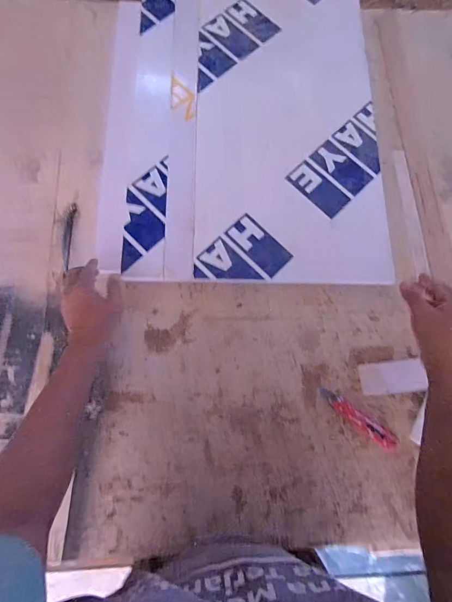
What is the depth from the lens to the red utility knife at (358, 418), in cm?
62.8
